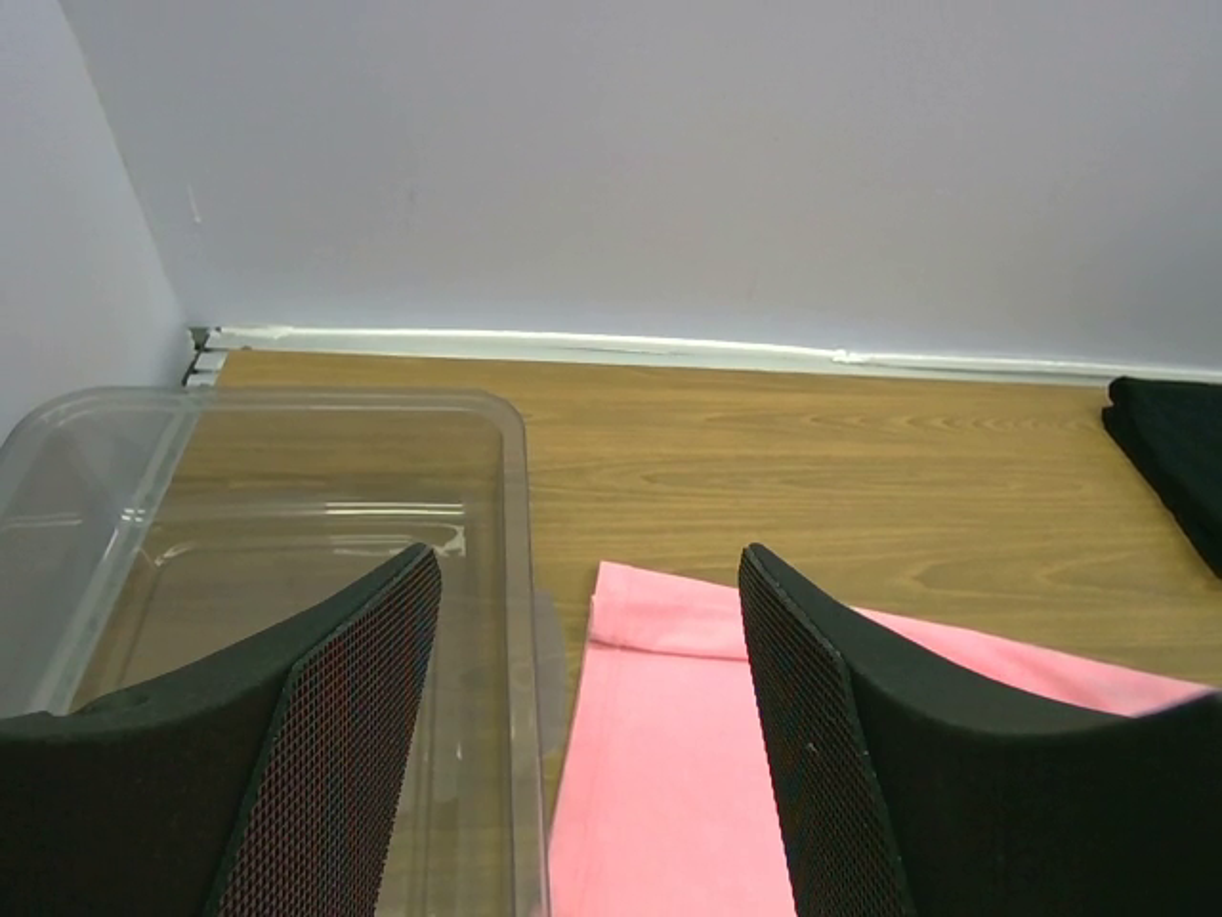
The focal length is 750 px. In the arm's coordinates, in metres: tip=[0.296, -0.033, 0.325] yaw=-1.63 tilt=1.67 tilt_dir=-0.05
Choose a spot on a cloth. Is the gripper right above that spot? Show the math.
Cloth: pixel (663, 830)
Spot straight below the gripper: (544, 900)
Offset right in the image: about 0.066 m
Offset up in the image: about 0.057 m
Image right, in the arm's axes = (cos(yaw), sin(yaw)) = (cos(-1.63), sin(-1.63)) = (-0.059, -0.998)
Image up, in the arm's axes = (-sin(yaw), cos(yaw)) = (0.998, -0.059)
Move = offset right * image right + offset up * image up = 0.066 * (-0.059, -0.998) + 0.057 * (0.998, -0.059) = (0.053, -0.069) m
New position = tip + move = (0.296, -0.033) + (0.053, -0.069) = (0.349, -0.102) m
Distance to move = sqrt(0.053^2 + (-0.069)^2) = 0.087 m
Lined up (within 0.02 m)? 0.087 >= 0.02, so no
